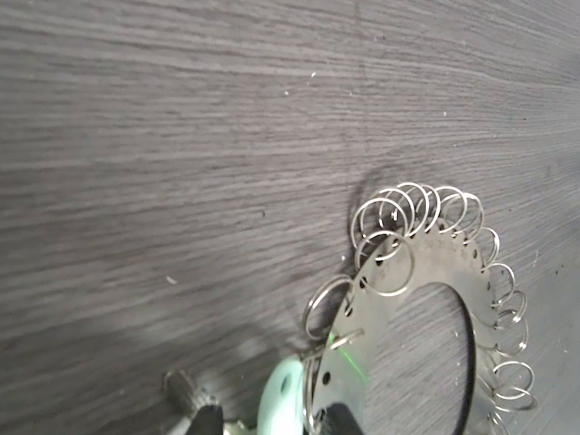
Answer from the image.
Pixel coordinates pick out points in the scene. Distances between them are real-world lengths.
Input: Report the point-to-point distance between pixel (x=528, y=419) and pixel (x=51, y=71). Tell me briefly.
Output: Just about 306 millimeters.
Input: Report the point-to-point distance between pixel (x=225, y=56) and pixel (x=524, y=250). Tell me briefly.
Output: Just about 226 millimeters.
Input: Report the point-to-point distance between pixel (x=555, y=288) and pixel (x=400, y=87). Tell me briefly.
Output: Just about 213 millimeters.
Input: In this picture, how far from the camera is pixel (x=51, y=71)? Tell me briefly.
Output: About 80 millimeters.
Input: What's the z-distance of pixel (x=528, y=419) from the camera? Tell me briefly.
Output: Somewhere near 251 millimeters.
